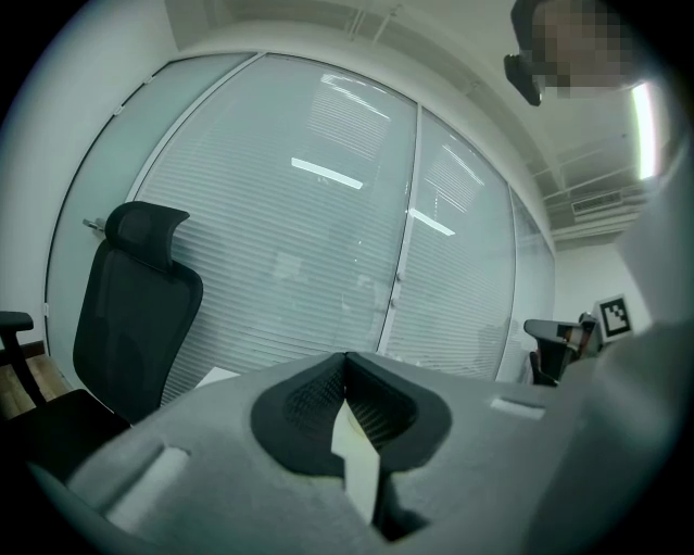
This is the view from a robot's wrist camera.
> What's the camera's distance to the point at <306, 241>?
roughly 51.3 cm
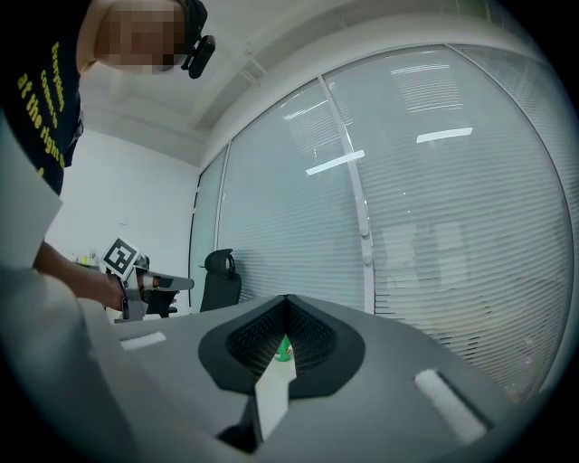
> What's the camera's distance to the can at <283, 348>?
roughly 34.1 cm
